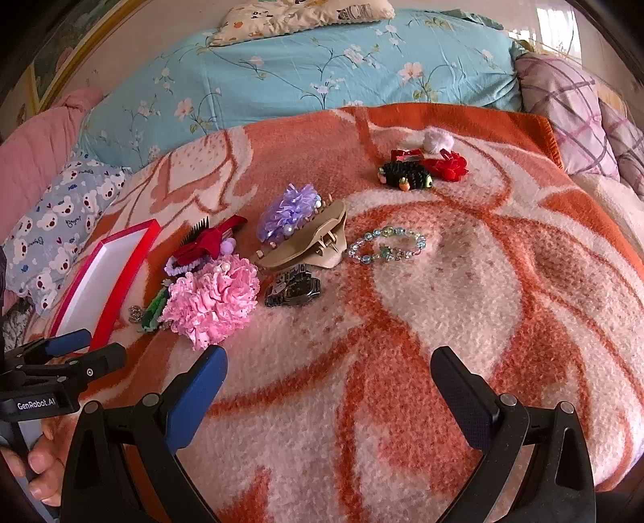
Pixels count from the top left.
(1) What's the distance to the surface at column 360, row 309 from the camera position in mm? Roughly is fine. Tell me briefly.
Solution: Approximately 184 millimetres.
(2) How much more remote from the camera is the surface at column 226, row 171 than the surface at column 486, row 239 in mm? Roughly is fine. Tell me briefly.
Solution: 276 millimetres more distance.
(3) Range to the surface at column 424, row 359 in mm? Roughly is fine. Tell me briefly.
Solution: Close to 143 millimetres.
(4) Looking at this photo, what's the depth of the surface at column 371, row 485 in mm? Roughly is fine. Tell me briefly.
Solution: Roughly 99 millimetres from the viewpoint.
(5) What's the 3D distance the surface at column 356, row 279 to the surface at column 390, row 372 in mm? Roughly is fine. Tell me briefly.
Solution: I'd say 94 millimetres.
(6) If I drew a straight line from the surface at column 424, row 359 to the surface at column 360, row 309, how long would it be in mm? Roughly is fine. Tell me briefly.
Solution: It comes to 61 millimetres.
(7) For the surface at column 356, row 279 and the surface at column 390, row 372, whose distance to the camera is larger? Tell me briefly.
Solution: The surface at column 356, row 279 is the farther one.
